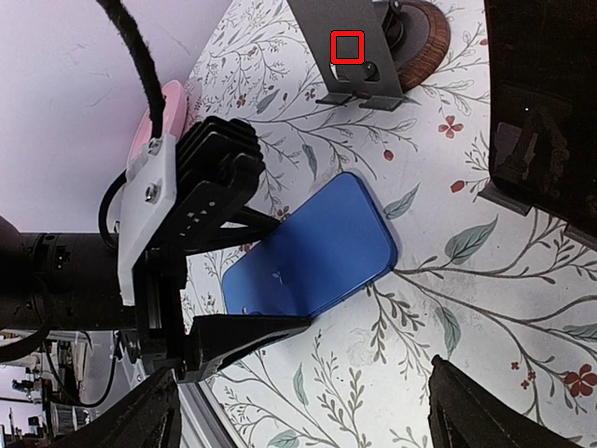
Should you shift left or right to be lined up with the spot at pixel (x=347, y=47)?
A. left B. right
B. right
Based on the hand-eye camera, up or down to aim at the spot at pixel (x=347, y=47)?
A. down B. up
B. up
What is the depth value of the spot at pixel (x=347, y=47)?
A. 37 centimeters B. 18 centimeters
B. 18 centimeters
